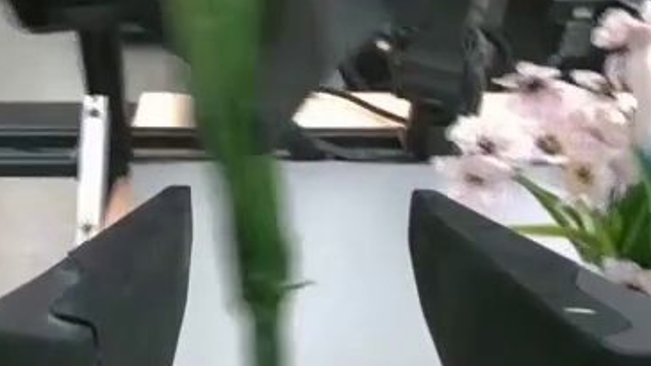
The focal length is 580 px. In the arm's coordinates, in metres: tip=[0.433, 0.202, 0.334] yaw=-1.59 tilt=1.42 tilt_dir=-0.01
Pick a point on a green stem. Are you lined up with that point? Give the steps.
Green stem: pixel (239, 141)
Where the gripper would land if it went straight down: (306, 205)
Error right in the image ≈ -0.011 m
Error up in the image ≈ -0.011 m, after correcting for the viewing angle (in raw pixels, the point is above the landing spot)
Image right, in the arm's axes = (cos(yaw), sin(yaw)) = (cos(-1.59), sin(-1.59)) = (-0.019, -1.000)
Image up, in the arm's axes = (-sin(yaw), cos(yaw)) = (1.000, -0.019)
Move = error right · image right + error up · image up = -0.011 · (-0.019, -1.000) + (-0.011) · (1.000, -0.019) = (-0.011, 0.011) m
Target = tip + move = (0.433, 0.202) + (-0.011, 0.011) = (0.422, 0.213) m
Length of the move = √((-0.011)² + 0.011²) = 0.016 m
Lined up (within 0.02 m)? 0.016 < 0.02, so yes
